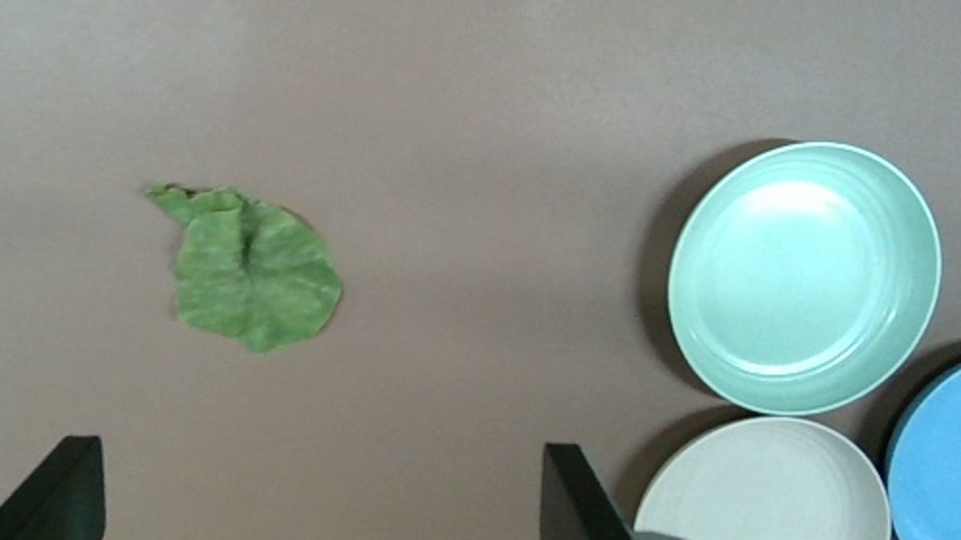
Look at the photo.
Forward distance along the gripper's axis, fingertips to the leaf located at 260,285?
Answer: 34.8 cm
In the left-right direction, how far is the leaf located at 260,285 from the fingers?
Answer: left by 6.6 cm
